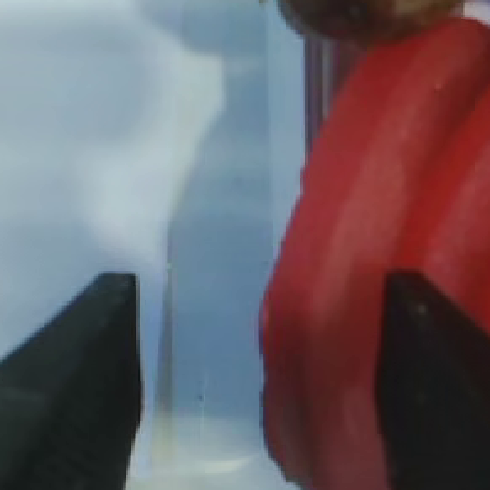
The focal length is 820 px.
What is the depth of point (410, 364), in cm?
10.2
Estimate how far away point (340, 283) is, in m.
0.109
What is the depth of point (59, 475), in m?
0.080
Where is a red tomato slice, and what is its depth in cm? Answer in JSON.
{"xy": [411, 91], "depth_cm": 11.1}
